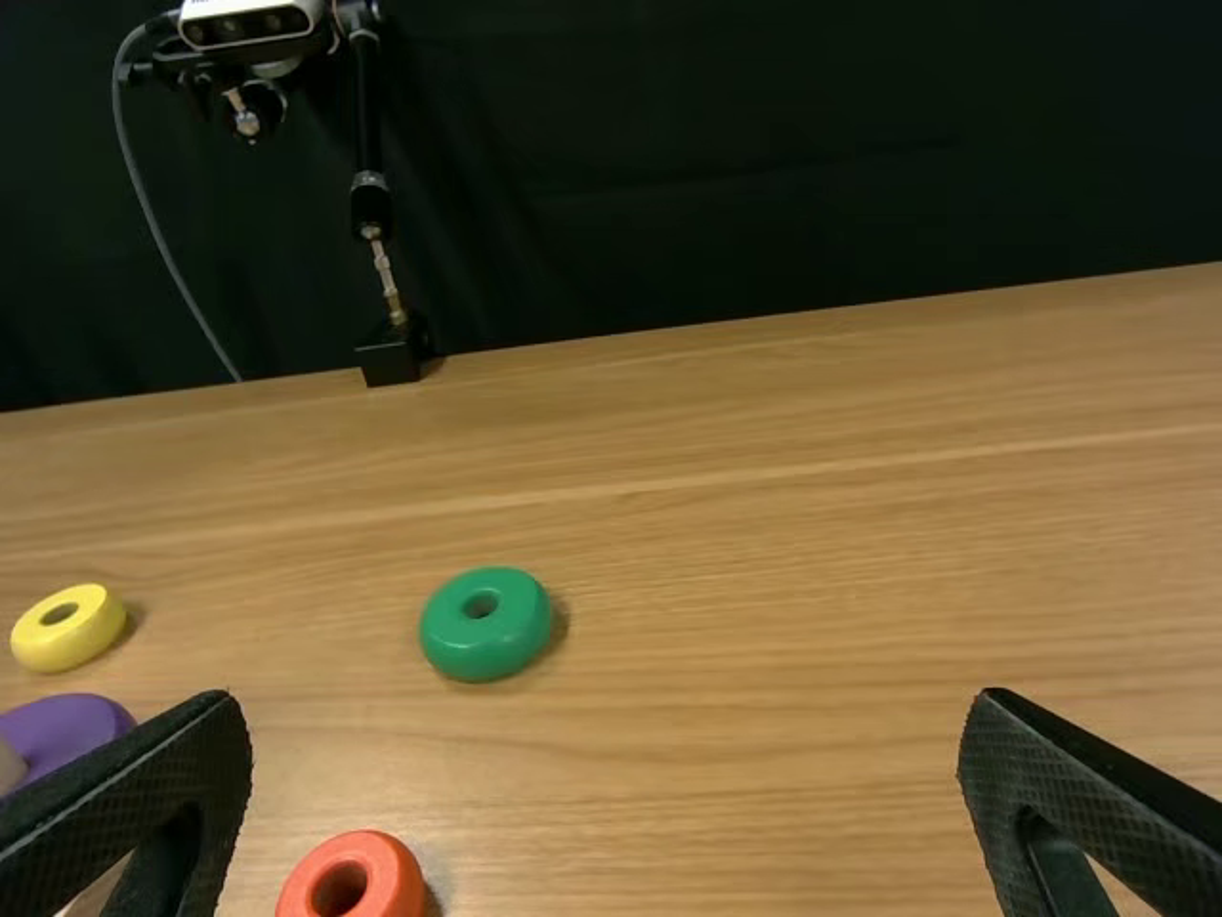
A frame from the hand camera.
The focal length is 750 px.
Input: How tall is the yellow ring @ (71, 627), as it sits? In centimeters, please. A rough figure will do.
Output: About 2 cm.
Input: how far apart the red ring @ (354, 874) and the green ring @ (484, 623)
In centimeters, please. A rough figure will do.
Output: About 11 cm.
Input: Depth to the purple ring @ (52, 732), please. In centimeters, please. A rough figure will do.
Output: About 27 cm.
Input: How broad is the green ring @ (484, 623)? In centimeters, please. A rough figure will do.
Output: About 6 cm.
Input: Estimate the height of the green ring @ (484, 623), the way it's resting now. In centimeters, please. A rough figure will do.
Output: About 2 cm.
